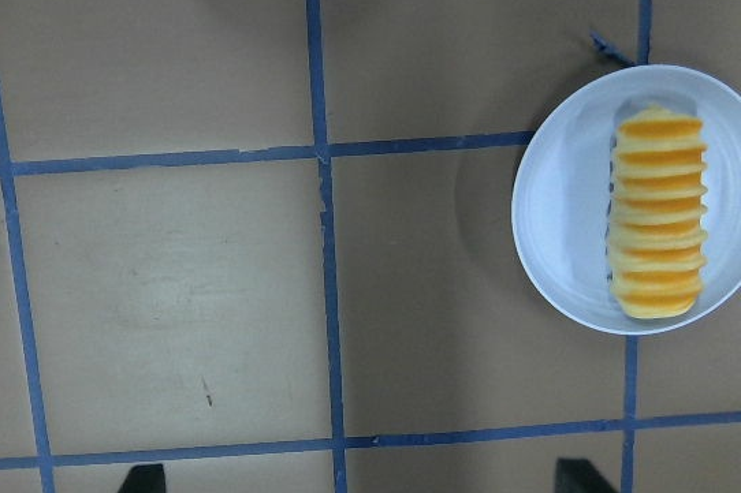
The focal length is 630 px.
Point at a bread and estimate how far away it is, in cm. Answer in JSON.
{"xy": [656, 220], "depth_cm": 44.6}
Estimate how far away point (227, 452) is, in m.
0.521
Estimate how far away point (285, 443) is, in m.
0.521
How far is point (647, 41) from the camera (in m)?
0.471
